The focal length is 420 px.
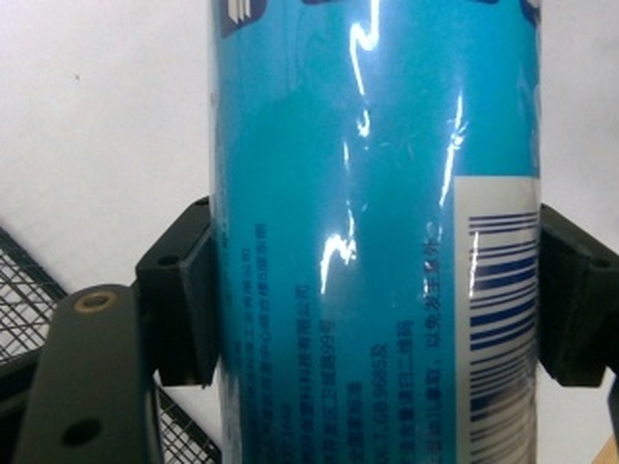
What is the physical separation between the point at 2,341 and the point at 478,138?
10.21 inches

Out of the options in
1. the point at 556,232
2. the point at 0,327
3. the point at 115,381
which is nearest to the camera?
the point at 115,381

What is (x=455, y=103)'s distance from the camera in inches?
2.53

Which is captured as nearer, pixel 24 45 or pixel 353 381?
pixel 353 381

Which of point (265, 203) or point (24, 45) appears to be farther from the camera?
point (24, 45)

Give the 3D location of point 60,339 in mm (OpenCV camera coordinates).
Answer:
(-38, 16, 66)

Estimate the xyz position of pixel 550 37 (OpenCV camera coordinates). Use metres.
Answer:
(0.156, -0.126, 0.260)

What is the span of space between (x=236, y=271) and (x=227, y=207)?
0.011m

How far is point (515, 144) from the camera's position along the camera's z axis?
69 millimetres

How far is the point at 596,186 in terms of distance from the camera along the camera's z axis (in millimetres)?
247

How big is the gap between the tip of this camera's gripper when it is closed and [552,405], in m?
0.198

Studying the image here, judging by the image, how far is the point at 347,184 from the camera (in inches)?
2.56

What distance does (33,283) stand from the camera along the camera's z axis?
23.5cm

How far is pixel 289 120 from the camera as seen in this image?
67mm

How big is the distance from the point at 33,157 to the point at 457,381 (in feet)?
0.853

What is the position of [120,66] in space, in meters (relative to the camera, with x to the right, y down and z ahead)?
(-0.110, -0.097, 0.253)

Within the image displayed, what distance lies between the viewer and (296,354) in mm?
69

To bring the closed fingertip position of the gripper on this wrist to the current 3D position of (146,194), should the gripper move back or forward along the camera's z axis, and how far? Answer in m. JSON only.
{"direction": "forward", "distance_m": 0.133}

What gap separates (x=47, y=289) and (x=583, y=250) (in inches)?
9.84

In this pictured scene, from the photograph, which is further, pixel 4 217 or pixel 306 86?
pixel 4 217

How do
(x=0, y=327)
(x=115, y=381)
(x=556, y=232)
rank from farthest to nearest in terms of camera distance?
(x=0, y=327), (x=556, y=232), (x=115, y=381)

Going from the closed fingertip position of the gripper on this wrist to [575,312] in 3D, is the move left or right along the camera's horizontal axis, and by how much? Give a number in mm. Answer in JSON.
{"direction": "right", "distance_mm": 33}

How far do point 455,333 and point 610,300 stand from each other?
0.105 feet

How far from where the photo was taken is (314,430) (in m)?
0.069

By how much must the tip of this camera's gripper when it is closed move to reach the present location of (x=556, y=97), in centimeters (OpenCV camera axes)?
(13.9, -8.7, 14.4)

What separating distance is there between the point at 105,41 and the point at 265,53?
23.3 cm

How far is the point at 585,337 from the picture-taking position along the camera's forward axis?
3.01 inches
